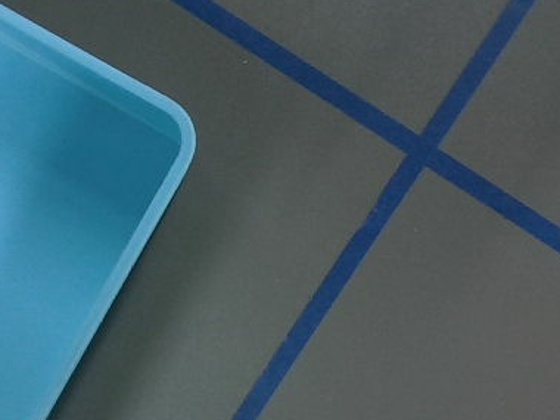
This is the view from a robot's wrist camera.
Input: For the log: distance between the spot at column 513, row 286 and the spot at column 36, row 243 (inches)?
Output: Roughly 9.0 in.
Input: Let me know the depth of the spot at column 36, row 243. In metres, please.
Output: Depth: 0.315 m.
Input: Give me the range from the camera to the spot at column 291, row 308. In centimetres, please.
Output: About 32.5 cm.
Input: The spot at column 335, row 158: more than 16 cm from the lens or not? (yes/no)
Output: Yes.
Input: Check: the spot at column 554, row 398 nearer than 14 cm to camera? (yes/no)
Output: No.
